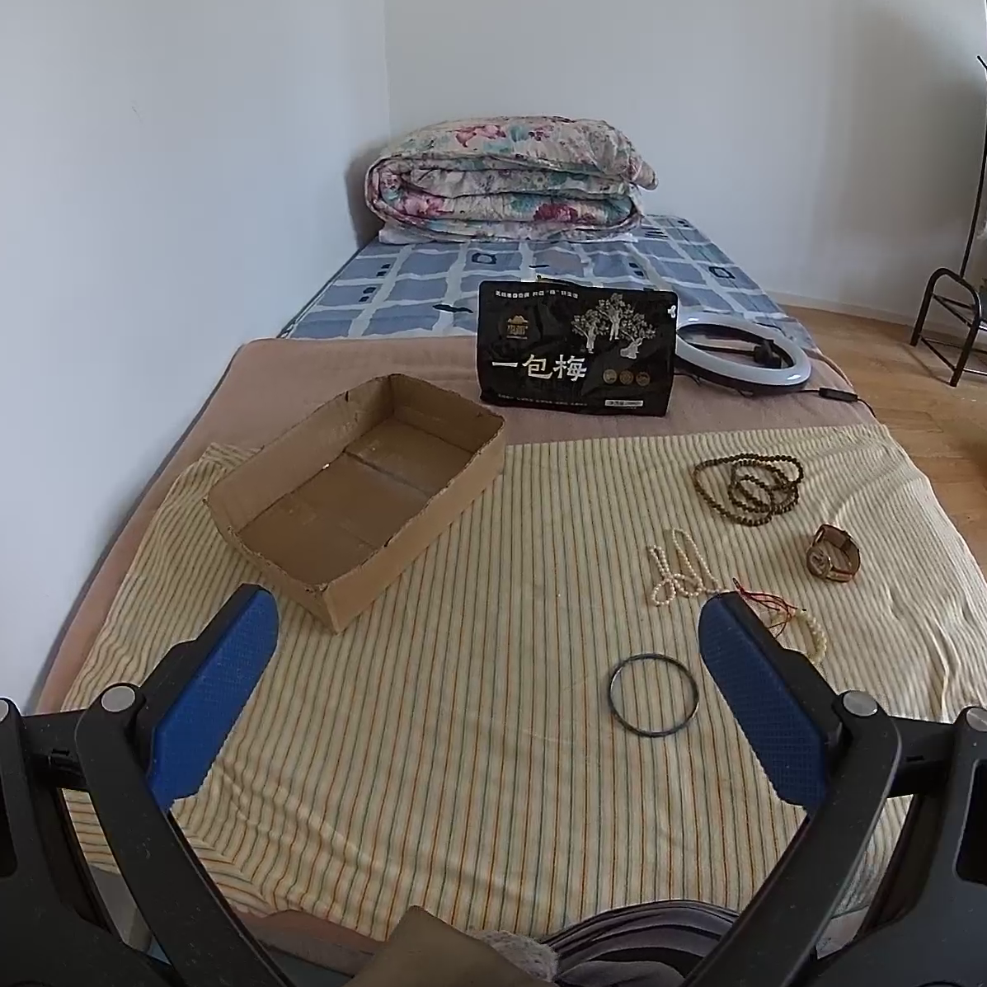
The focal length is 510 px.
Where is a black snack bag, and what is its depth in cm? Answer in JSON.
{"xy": [561, 345], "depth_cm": 58.9}
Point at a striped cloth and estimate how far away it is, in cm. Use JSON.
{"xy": [438, 755], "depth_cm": 30.3}
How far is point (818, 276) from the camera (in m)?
1.674
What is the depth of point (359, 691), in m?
0.342
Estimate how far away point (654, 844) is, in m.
0.240
